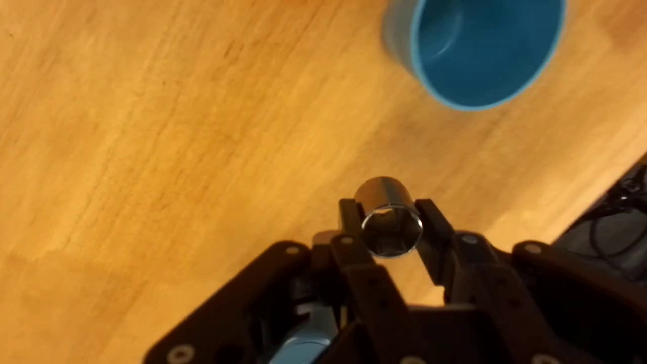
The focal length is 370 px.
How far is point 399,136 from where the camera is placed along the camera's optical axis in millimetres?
283

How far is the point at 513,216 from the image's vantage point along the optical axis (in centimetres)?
33.5

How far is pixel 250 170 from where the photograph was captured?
0.277 meters

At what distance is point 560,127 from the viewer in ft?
0.983

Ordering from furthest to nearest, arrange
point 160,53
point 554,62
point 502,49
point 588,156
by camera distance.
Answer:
point 588,156, point 554,62, point 160,53, point 502,49

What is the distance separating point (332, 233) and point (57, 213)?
0.757 ft

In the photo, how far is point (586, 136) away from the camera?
0.307m

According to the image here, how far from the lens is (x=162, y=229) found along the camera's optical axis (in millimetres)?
288

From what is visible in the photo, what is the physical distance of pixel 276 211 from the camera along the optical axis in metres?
0.296

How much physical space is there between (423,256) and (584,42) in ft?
0.741

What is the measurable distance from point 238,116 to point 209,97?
0.022 meters

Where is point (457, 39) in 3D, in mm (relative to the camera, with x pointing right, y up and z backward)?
(89, 96, -248)

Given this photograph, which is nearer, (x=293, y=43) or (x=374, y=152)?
(x=293, y=43)

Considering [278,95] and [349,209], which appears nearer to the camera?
[349,209]

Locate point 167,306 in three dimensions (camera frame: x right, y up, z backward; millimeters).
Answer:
(-136, -107, -322)

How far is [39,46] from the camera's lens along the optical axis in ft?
0.725

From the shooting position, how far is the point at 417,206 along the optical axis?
16.9 centimetres

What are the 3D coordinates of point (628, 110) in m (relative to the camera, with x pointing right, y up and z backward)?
(0.247, 0.059, -0.301)

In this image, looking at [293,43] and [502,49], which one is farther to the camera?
[293,43]

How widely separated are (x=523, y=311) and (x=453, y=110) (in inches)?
8.56

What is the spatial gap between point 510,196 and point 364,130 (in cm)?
14.9

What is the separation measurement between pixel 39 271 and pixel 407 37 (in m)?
0.316

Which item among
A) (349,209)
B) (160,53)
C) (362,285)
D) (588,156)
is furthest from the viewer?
(588,156)
